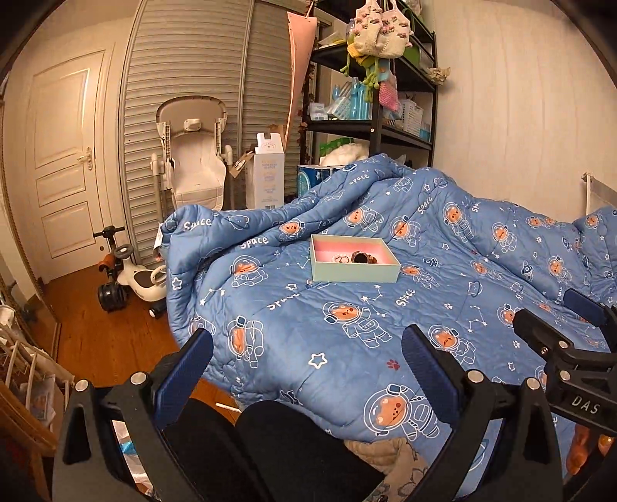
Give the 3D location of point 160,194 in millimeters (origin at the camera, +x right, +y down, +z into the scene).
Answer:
(-902, -399, 1206)

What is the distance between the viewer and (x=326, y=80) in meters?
1.813

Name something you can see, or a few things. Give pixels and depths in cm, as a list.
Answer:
- box (355, 271): 50.9 cm

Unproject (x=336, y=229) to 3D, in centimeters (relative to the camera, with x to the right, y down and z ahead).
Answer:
(8.2, -9.0, 69.2)

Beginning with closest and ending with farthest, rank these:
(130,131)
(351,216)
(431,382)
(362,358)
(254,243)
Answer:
(431,382)
(362,358)
(254,243)
(351,216)
(130,131)

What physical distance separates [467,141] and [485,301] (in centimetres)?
130.2

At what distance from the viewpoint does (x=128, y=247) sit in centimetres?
123.8

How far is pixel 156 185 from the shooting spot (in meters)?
1.157

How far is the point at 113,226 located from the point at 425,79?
2336 mm

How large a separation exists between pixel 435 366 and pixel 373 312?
1.197ft

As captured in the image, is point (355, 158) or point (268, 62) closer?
point (355, 158)

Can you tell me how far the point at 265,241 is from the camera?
1.976 ft

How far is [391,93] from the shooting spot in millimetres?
799

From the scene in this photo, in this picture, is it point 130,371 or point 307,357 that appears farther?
point 130,371

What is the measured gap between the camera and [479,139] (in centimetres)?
109.1

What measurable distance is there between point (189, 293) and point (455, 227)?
0.781 meters

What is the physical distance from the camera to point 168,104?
1032 mm

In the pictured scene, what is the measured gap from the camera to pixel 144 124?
104.6cm
